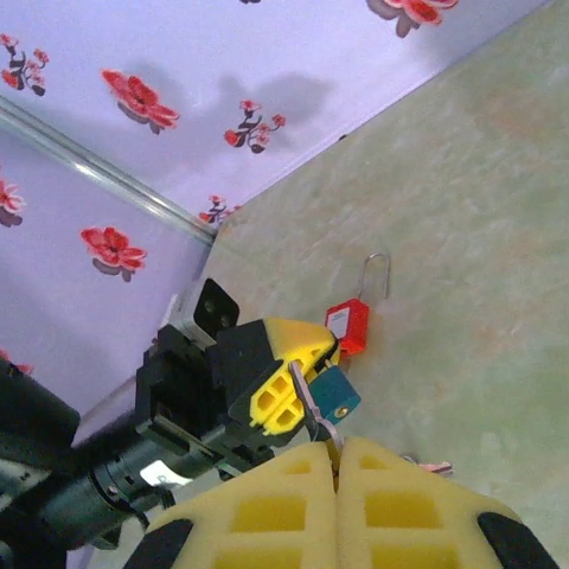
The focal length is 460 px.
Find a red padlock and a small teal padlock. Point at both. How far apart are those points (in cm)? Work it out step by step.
Red padlock: pixel (347, 317), depth ~ 41.2 cm
Small teal padlock: pixel (331, 391), depth ~ 24.1 cm
Gap across the image ~ 3.2 cm
Depth gap = 41.2 - 24.1 = 17.1 cm
Total distance = sqrt(gap across the image**2 + depth gap**2) = sqrt(3.2**2 + 17.1**2) = 17.4 cm
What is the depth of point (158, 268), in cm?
88.2
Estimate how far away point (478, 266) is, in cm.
35.5
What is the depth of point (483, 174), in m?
0.40
